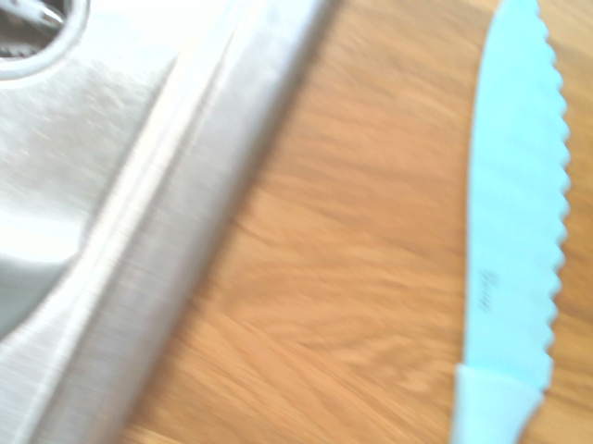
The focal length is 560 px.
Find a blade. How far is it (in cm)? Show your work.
Position in the image: (515, 231)
Edges: (469, 192), (564, 196)
Size in pixels = √((564 - 469)² + (196 - 192)²) = 95 px
Real size ≈ 3.5 cm
Depth = focal length × real size / size in pixels = 560 × 3.5 / 95 = 20.6 cm
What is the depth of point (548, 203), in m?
0.207
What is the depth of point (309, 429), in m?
0.205
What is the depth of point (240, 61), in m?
0.195
